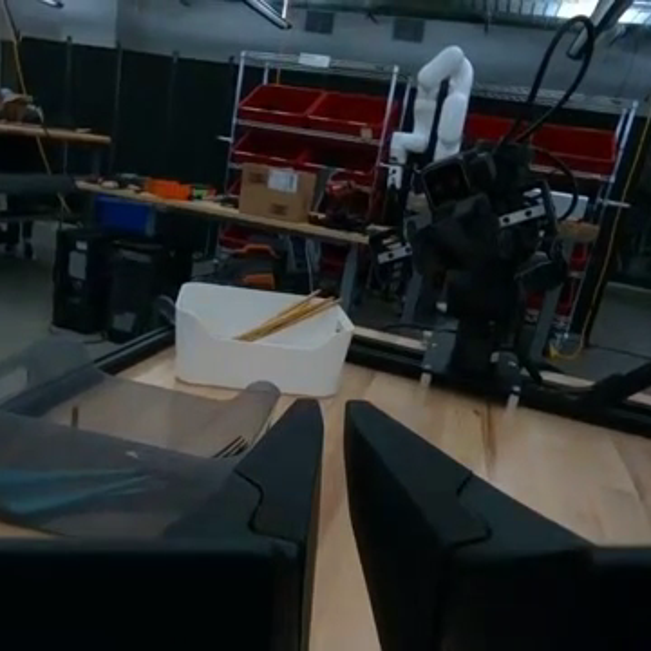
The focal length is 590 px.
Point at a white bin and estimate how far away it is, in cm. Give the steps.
Position in the image: (295, 358)
Opposite edges: (176, 331), (345, 351)
Span in the image = √((345 − 176)² + (351 − 331)²) = 170 px
Physical span ≈ 18.2 cm
Depth = focal length × physical span ÷ span in the image = 590 × 18.2 ÷ 170 = 63.2 cm
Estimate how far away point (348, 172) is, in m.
3.57
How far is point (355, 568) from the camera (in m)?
0.38
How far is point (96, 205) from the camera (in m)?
3.45
